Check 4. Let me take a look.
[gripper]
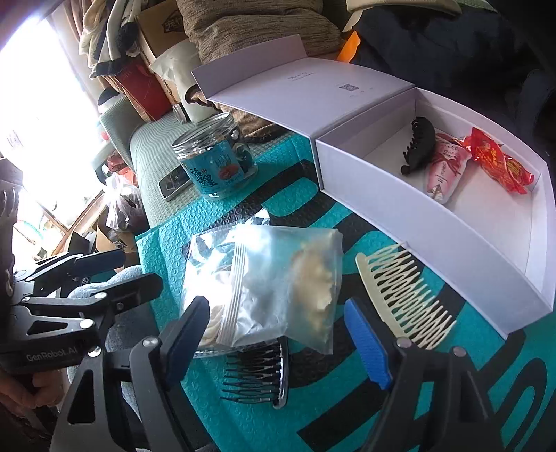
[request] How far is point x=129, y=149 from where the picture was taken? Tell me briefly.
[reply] The camera is 67.9 centimeters from point x=129, y=149.
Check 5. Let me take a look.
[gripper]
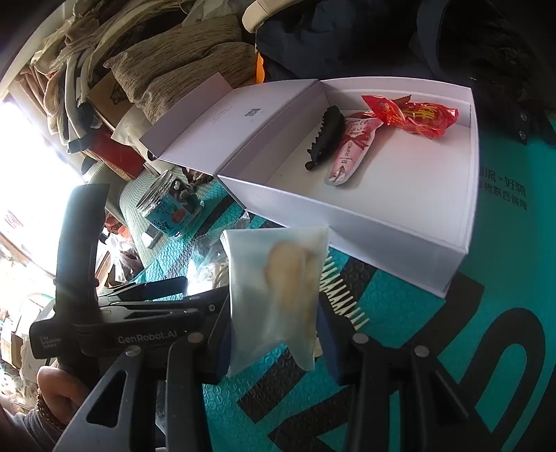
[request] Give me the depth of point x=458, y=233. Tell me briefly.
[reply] That's 12.0 centimeters.
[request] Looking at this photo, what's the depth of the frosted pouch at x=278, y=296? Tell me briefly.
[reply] Approximately 10.7 centimeters.
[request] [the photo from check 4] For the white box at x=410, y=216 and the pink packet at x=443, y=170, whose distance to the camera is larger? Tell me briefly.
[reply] The more distant is the pink packet.
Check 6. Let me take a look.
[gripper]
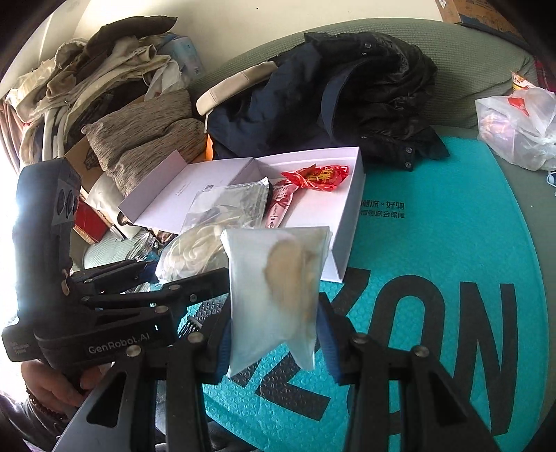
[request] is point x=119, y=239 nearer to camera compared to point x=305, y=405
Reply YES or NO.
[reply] NO.
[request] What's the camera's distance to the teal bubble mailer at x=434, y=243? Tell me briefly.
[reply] Somewhere near 21.7 centimeters.
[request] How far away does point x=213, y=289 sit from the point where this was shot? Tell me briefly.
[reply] Roughly 13.8 centimeters.
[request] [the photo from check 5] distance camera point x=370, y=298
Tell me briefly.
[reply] Estimated at 13.7 centimeters.
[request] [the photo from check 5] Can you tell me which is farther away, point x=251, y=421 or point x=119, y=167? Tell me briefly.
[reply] Point x=119, y=167, it's more distant.
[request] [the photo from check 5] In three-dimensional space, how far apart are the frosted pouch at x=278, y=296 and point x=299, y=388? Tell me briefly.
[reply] Around 7.9 centimeters.
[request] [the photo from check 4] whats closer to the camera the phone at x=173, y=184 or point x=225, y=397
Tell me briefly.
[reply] Closer: point x=225, y=397
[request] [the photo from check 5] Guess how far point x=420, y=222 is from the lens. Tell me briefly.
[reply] Looks like 14.2 centimeters.
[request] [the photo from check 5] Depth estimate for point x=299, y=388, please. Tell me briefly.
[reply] Depth: 12.4 centimeters.
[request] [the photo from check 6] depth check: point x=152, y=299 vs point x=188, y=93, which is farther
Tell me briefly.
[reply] Point x=188, y=93 is more distant.
